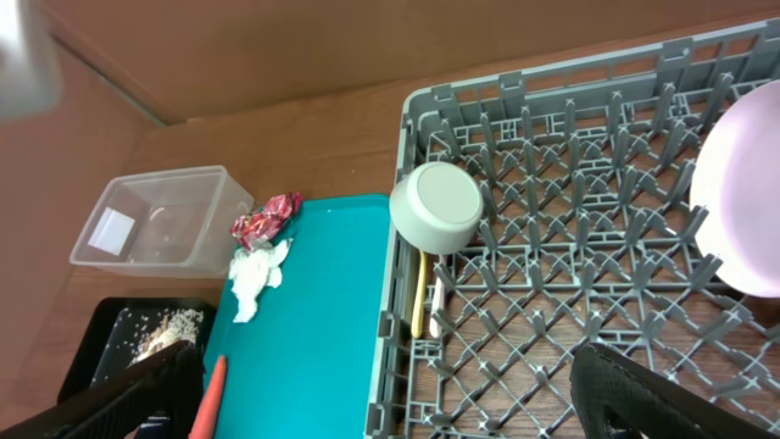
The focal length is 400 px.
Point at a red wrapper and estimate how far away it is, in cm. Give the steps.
Location: (258, 226)
Endpoints: (237, 238), (301, 201)
Span in the image = √((301 − 237)² + (238 − 201)²) = 74 px
Physical span ≈ 12.0 cm
Depth = focal length × physical span / span in the image = 400 × 12.0 / 74 = 64.9 cm
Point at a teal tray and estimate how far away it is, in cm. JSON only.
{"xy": [299, 353], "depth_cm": 56.3}
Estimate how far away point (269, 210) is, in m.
0.65
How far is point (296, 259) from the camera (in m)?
0.64
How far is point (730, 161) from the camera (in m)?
0.39
